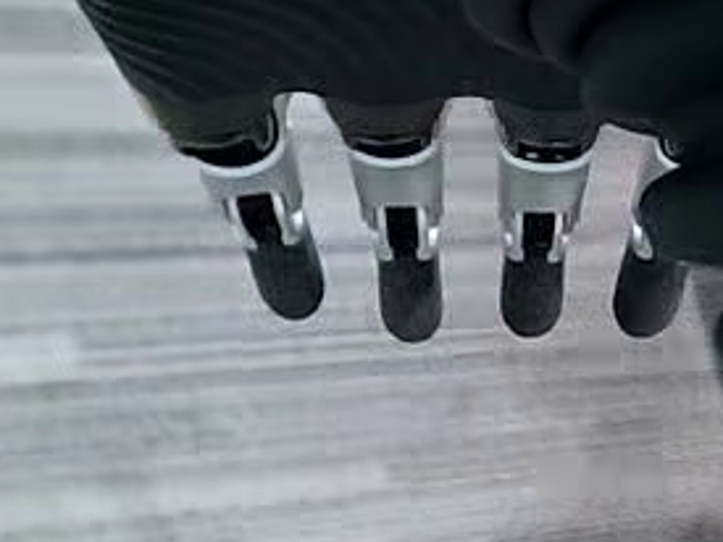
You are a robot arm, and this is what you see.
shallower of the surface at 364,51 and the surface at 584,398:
surface at 364,51
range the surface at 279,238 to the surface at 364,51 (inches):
2.7
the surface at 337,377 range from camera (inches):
28.1
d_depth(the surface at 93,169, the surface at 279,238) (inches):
25.8
